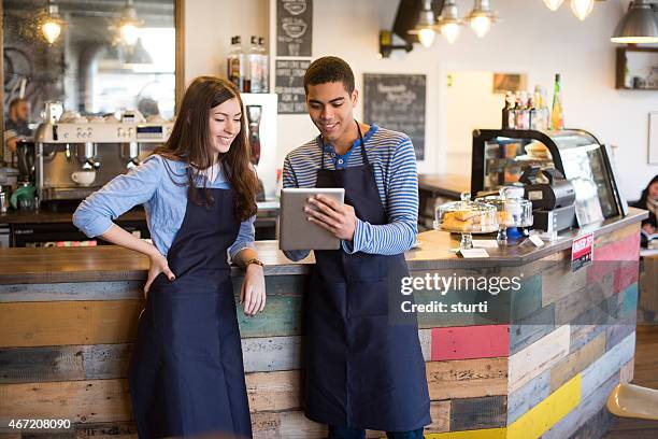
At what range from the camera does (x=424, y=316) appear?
3.19 metres

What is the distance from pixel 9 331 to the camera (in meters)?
2.81

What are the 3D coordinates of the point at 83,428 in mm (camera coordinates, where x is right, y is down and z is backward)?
(-780, 664, -2900)

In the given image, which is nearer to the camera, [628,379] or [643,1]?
[628,379]

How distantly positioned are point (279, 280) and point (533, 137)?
1.69m

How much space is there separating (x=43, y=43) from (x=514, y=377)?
192 inches

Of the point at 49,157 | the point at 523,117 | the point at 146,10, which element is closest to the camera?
the point at 523,117

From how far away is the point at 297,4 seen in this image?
290 inches

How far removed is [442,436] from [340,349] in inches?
25.9

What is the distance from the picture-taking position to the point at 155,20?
7172 mm

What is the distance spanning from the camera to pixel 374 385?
2.85m

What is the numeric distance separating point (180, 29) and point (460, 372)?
15.6 feet

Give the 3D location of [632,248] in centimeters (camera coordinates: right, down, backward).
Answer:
(153, 14, -460)

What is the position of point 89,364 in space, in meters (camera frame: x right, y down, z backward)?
(-0.75, 0.46, -2.88)

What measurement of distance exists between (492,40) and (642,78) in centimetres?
173

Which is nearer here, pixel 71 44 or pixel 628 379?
pixel 628 379

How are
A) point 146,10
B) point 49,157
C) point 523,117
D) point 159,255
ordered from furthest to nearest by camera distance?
point 146,10 → point 49,157 → point 523,117 → point 159,255

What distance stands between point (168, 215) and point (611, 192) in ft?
8.57

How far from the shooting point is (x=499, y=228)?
363cm

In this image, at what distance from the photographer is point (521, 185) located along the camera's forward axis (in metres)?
3.94

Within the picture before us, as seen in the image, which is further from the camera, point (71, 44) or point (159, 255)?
point (71, 44)

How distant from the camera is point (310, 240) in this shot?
2.60 m

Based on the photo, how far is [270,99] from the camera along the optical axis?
21.9ft
